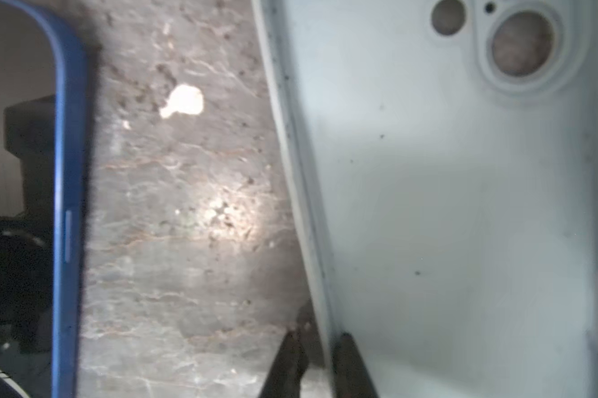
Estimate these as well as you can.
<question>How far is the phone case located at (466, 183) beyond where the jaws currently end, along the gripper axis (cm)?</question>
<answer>~0.7cm</answer>
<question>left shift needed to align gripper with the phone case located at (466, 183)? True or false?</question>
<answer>false</answer>
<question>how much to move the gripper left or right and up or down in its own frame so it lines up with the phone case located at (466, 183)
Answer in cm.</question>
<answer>right 3.9cm, then up 5.0cm</answer>
